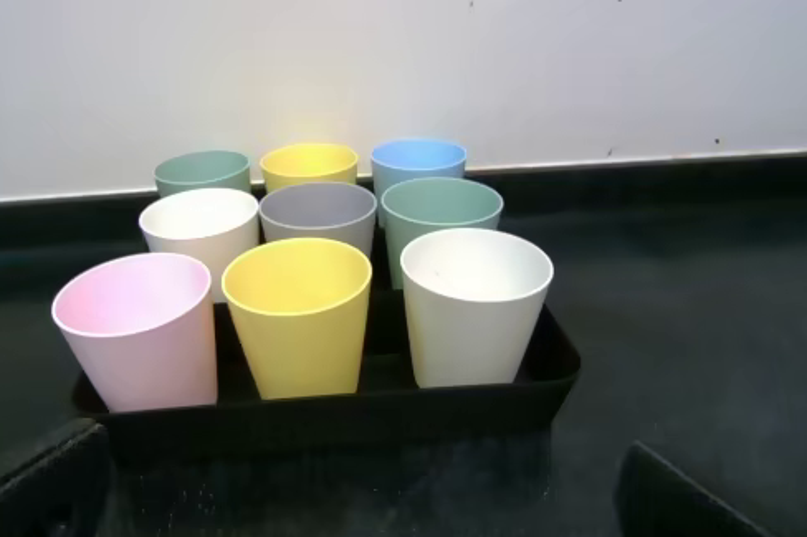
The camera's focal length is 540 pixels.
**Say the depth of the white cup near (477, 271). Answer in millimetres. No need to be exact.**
295

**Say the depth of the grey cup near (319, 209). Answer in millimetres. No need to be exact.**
358

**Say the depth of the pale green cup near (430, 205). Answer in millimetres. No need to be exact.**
366

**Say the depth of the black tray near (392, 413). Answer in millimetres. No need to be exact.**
266

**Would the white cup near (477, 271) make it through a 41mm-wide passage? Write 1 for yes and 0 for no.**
0

